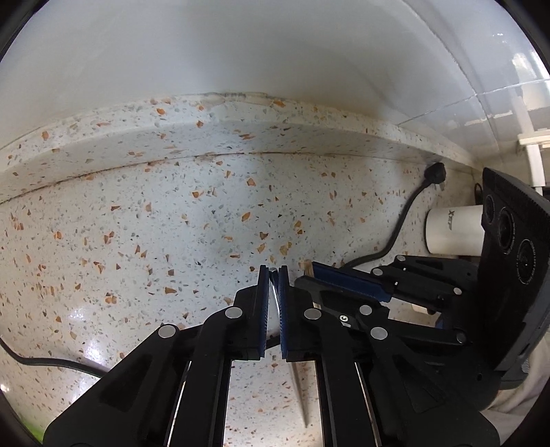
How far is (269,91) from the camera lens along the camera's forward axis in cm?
9.0

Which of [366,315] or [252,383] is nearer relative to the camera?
[366,315]

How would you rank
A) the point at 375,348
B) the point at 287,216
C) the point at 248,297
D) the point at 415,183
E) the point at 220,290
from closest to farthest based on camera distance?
1. the point at 375,348
2. the point at 248,297
3. the point at 220,290
4. the point at 287,216
5. the point at 415,183

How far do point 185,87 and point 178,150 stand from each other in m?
0.041

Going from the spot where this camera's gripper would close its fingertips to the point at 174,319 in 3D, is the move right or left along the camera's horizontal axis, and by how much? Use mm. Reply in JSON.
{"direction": "left", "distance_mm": 61}

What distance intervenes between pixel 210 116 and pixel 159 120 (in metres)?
0.023

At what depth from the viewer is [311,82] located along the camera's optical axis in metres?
0.084

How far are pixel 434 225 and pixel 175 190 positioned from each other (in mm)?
288

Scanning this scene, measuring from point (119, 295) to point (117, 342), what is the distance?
0.036 metres

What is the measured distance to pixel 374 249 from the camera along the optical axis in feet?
0.612

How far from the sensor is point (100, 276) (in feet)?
0.319

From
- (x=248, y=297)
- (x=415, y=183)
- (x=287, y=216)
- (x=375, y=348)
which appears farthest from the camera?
(x=415, y=183)

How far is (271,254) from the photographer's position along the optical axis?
0.472ft

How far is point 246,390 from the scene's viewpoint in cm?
13.2

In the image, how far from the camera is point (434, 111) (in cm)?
10.5

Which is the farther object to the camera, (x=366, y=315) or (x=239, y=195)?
(x=239, y=195)

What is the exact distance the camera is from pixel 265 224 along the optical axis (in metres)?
0.143

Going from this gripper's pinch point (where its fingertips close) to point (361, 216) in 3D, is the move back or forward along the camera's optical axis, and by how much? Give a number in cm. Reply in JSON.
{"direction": "forward", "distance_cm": 4.9}

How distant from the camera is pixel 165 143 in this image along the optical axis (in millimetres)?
94

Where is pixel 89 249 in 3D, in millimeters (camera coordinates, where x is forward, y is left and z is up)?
(95, 112, -16)

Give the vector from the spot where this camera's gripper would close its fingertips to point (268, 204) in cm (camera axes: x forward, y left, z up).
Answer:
(1.3, 0.1, 4.8)

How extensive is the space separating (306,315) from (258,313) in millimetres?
20

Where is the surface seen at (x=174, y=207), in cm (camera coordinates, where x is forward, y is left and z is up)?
(11.9, 5.8, 1.0)

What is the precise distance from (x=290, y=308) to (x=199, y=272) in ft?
0.217

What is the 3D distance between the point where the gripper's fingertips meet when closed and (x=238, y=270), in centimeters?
2.2

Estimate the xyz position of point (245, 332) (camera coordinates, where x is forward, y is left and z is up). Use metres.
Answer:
(0.074, 0.010, -0.042)

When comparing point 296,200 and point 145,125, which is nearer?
point 145,125
